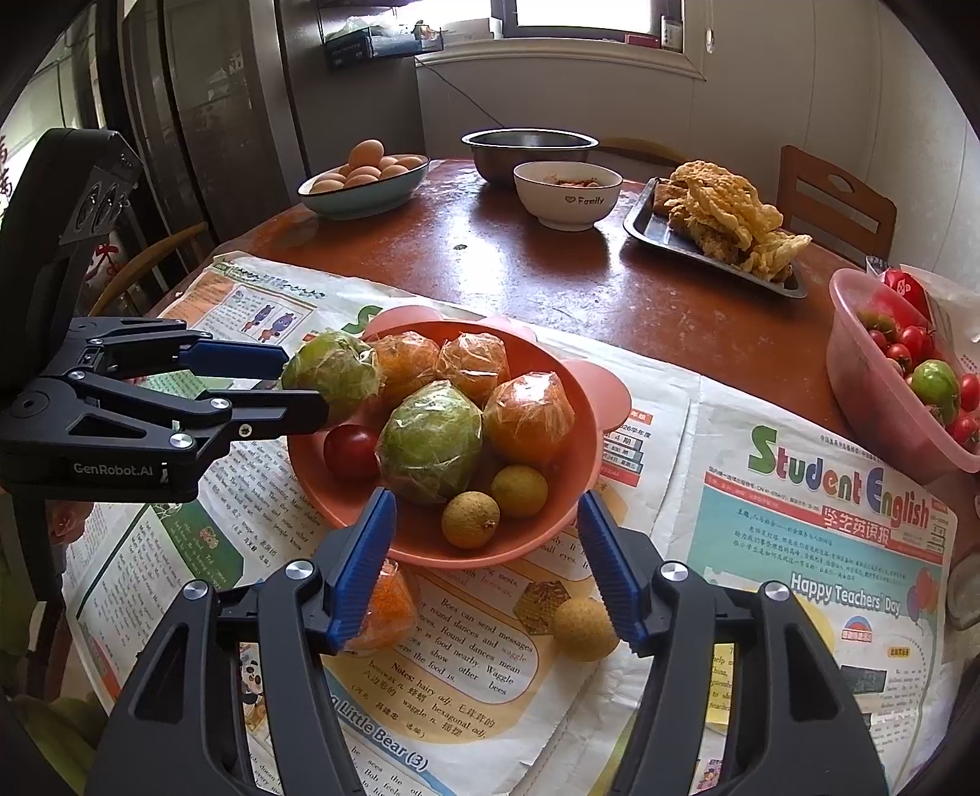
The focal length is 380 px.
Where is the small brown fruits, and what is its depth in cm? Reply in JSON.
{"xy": [470, 519], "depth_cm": 14.1}
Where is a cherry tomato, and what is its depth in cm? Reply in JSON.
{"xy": [351, 452], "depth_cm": 16.6}
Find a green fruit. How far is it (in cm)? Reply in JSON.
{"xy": [429, 441], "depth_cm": 14.8}
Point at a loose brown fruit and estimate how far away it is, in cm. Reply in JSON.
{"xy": [582, 620], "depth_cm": 11.4}
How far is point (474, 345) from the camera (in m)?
0.189
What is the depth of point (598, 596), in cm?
13.9
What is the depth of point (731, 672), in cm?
10.5
